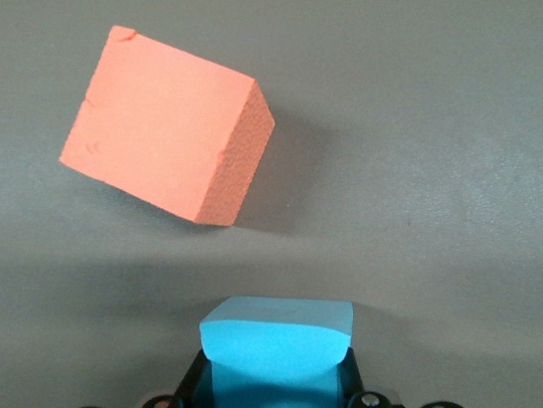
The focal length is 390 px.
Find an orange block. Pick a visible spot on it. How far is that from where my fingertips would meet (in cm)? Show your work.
Where the fingertips would meet: at (276, 366), depth ≈ 16.4 cm
Orange block: at (165, 125), depth ≈ 14.9 cm
Ahead = object depth − fingertip depth = 14.9 − 16.4 = -1.5 cm
Right of the fingertips ≈ -4.2 cm
Down from the fingertips ≈ -9.9 cm
Total distance = √(ahead² + right² + down²) = √((-1.5)² + (-4.2)² + (-9.9)²) = 10.9 cm
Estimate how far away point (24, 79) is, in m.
0.218
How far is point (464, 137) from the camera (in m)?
0.197
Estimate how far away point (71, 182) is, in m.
0.214
